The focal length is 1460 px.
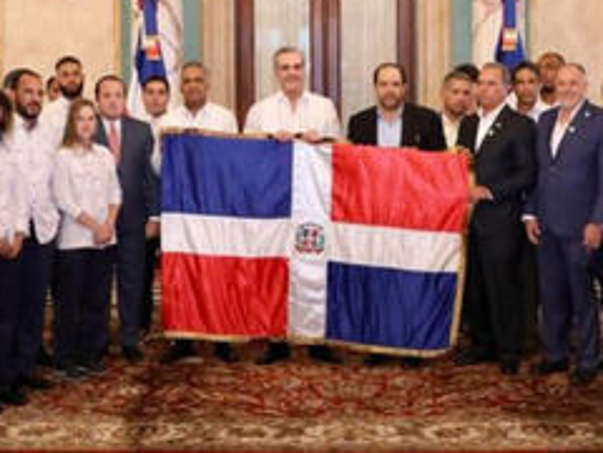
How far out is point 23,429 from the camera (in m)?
5.80

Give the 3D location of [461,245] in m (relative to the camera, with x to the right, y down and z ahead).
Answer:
(0.78, 0.09, 7.11)

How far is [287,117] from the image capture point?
761 centimetres

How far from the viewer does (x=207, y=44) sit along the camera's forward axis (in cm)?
1205

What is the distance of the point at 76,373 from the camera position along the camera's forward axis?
6839mm

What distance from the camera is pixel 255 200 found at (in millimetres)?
7251

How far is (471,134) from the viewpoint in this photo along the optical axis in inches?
283

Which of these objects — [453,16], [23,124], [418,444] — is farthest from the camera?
[453,16]

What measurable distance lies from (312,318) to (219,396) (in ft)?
3.20

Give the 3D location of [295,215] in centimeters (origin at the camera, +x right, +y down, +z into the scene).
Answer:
(-3, -6, 725)

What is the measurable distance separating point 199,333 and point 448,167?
1.48 metres

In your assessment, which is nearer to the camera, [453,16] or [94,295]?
[94,295]

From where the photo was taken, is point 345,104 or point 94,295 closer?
point 94,295

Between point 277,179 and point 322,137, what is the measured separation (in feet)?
1.03

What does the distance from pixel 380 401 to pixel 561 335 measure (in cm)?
109

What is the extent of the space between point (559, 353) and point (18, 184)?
8.73 ft

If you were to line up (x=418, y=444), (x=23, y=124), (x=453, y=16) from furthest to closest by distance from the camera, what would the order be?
(x=453, y=16) → (x=23, y=124) → (x=418, y=444)

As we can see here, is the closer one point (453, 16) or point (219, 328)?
point (219, 328)

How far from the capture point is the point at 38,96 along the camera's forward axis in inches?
254

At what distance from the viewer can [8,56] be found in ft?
39.4

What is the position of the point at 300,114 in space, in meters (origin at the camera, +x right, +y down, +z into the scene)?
(-0.01, -0.58, 7.61)

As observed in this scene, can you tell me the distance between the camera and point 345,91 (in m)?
12.5

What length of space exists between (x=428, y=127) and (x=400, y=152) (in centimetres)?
27
